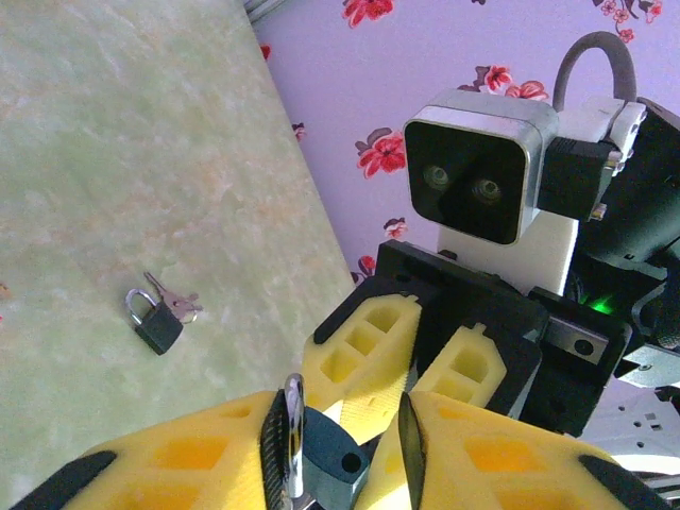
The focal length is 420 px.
From the viewpoint of this photo, point 441,462 is 0.066 meters away.
The range from the camera to point 394,259 is 0.173 meters.
Ranking point 17,371 and point 250,372 by depth, the farther comes out as point 250,372.
Point 16,84 has a depth from the camera of 0.296 meters.
Point 145,108 appears at a camera distance of 0.412 meters.
